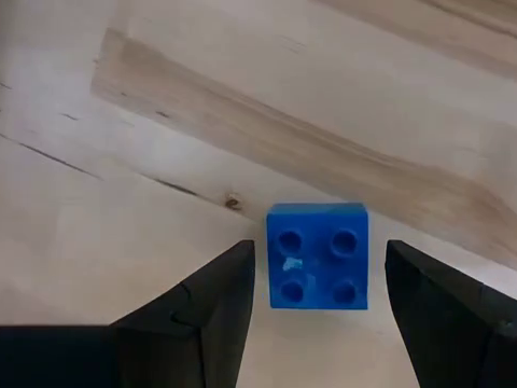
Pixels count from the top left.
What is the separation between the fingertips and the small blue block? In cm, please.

1.0

